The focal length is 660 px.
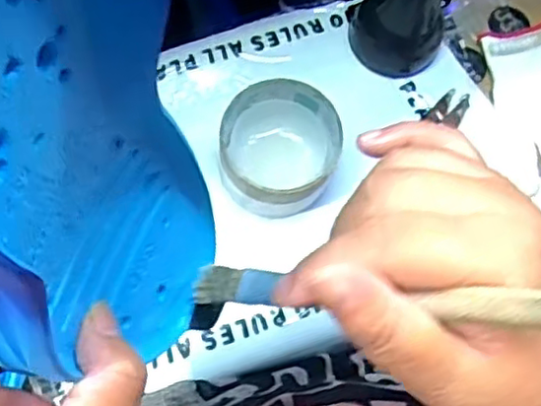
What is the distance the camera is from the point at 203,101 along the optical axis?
19.54 inches

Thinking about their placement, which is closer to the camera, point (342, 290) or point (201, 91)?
point (342, 290)

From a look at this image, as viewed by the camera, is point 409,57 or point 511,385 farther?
point 409,57

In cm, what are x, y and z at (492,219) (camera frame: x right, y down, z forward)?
(6.8, 0.5, 20.4)

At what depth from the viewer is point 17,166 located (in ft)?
0.463

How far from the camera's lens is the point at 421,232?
20.4cm

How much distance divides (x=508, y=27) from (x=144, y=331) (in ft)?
1.375

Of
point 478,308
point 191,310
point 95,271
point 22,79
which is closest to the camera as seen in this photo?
point 22,79

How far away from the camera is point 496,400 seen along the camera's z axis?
0.209 meters

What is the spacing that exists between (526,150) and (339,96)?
14.6 cm

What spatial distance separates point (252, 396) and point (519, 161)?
268 millimetres

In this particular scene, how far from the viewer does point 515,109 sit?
1.672ft

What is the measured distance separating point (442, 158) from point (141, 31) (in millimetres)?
131

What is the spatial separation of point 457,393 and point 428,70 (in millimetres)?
360

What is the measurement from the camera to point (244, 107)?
452mm

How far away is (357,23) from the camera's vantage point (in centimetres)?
51.5

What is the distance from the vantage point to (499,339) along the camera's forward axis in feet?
0.667

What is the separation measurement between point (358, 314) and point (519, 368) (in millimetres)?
53

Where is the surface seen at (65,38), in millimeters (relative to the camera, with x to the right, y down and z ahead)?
(-45, -36, 143)

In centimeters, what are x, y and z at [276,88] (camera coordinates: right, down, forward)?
(0.4, -7.9, 45.3)

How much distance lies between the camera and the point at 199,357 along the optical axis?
440 millimetres

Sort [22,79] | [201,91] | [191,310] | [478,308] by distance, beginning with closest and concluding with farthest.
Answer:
[22,79] → [478,308] → [191,310] → [201,91]

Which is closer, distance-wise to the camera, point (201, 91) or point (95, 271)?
point (95, 271)
